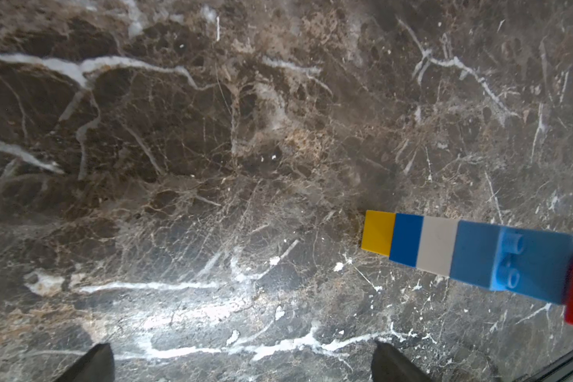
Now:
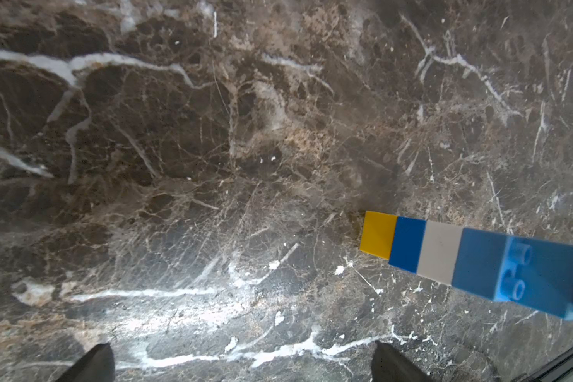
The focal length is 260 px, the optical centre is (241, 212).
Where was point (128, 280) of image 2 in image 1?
[134, 273]
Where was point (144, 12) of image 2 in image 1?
[150, 17]
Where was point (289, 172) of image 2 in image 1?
[289, 170]
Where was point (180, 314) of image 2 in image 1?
[184, 307]
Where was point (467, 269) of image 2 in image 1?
[464, 261]
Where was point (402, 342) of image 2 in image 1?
[401, 339]
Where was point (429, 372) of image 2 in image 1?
[428, 370]
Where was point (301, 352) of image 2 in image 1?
[301, 347]
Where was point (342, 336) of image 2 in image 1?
[341, 332]
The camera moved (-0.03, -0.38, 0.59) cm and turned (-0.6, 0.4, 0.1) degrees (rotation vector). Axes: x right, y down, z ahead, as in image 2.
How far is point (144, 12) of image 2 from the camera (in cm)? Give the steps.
Same point in image 1: (150, 17)
Lens distortion: small, but non-square pixels can throw off triangulation
Estimated depth ≈ 13.3 cm
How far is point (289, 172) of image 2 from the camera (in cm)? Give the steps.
Same point in image 1: (289, 170)
Lens distortion: small
Without the rotation = (289, 170) rotated by (0.6, -0.4, -0.1) degrees = (287, 167)
Disparity in y = 167 - 172 = -5 px, too small to triangulate
Estimated depth ≈ 18.1 cm
